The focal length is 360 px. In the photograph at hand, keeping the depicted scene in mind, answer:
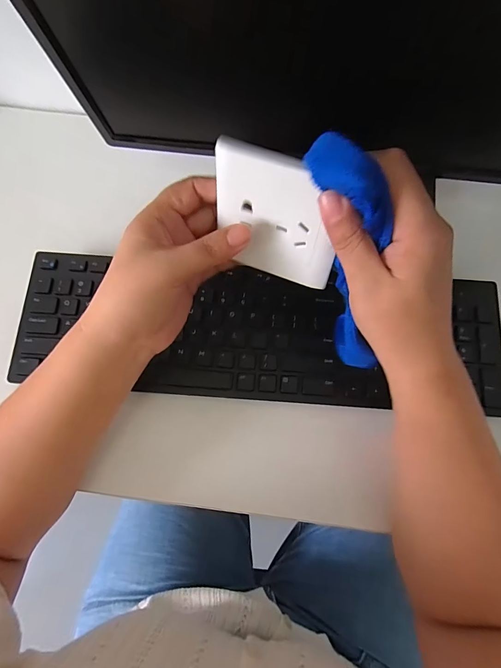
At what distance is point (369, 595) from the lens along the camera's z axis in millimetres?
435

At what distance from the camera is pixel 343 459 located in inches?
12.75

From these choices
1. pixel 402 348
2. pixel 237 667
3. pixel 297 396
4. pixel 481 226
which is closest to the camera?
pixel 402 348

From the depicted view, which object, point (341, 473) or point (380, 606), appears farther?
point (380, 606)

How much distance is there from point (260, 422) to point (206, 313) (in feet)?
0.375

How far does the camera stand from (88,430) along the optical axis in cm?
26.2

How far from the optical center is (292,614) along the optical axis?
41.5cm

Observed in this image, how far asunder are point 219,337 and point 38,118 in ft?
1.288

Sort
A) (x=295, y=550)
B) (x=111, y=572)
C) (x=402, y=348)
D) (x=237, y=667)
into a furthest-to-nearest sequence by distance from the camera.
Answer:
1. (x=295, y=550)
2. (x=111, y=572)
3. (x=237, y=667)
4. (x=402, y=348)

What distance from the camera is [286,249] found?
0.244 meters

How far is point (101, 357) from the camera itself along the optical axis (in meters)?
0.231

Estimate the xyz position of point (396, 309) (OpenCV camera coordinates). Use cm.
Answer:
(7.9, -1.3, 19.5)

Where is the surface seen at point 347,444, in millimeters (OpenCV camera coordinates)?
(87, 99, 326)

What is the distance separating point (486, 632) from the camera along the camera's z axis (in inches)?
9.02

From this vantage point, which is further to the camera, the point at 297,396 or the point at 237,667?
the point at 297,396

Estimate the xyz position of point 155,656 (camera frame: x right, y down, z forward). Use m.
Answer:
(-0.059, 0.200, 0.224)

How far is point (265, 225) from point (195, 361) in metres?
0.140

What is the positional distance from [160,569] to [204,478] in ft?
0.718

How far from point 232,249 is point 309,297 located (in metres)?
0.124

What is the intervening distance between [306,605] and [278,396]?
339 millimetres

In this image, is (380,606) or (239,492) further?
(380,606)

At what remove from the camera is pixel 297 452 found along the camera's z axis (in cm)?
33.3

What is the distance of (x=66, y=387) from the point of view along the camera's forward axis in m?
0.236
